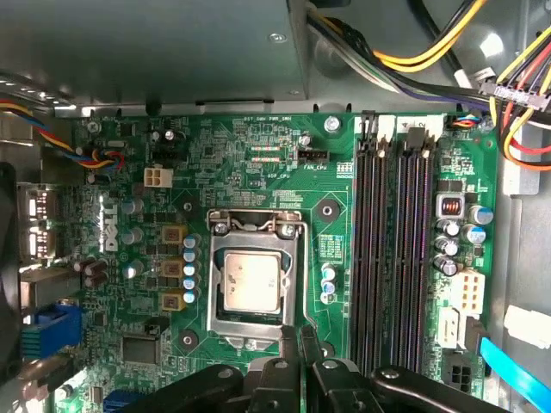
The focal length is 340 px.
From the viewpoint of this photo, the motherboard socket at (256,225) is 18 centimeters away.
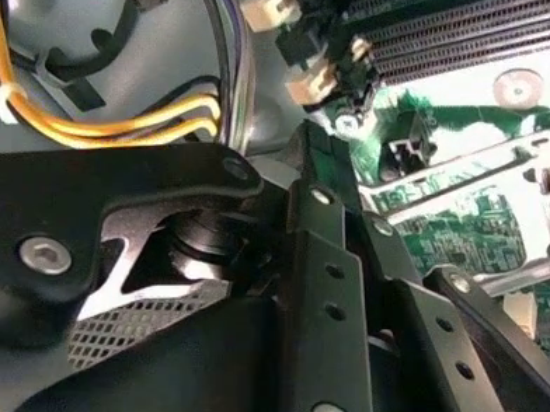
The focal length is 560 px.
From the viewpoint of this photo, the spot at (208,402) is 7 centimeters away.
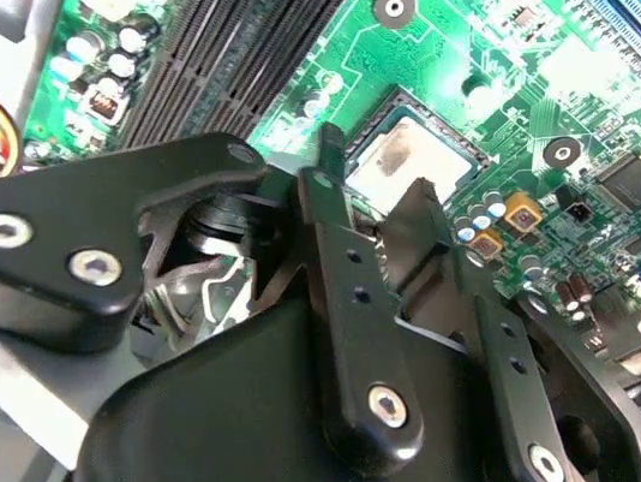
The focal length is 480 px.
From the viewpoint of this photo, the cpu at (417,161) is 16 centimeters away.
